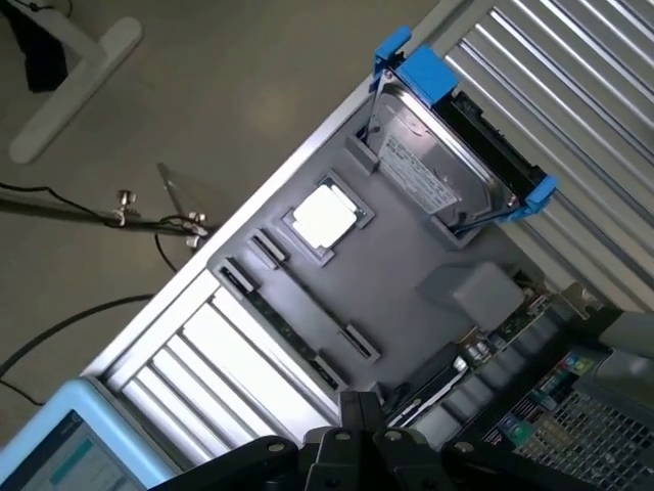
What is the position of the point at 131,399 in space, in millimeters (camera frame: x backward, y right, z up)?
(-357, -174, -133)

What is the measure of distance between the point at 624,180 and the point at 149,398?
18.23 inches

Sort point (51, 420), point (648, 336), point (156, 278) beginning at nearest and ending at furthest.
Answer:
point (648, 336) → point (51, 420) → point (156, 278)

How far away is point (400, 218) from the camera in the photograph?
0.348 meters

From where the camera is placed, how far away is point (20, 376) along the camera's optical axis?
1217 mm

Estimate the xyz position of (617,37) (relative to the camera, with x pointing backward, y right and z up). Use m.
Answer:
(-0.355, 0.260, 0.190)

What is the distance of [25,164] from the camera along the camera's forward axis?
1.238 meters

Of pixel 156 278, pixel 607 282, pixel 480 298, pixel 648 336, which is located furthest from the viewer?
pixel 156 278

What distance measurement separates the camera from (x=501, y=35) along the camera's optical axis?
1.182 ft

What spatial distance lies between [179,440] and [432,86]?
347 mm

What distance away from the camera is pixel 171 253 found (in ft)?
3.932

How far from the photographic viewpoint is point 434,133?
0.207 meters

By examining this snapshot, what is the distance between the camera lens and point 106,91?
124.0 centimetres

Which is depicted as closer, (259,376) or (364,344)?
(364,344)

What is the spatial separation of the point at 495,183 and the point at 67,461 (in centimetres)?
38.0

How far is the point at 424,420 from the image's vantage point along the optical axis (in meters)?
0.350

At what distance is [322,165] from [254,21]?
3.595 ft

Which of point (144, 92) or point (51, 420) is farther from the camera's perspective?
point (144, 92)

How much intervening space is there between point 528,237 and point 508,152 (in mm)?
180

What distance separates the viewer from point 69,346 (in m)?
1.210

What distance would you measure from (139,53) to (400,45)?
1318mm

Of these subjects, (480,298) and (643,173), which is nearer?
(480,298)

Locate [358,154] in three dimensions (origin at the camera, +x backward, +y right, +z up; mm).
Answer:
(-333, 26, 79)
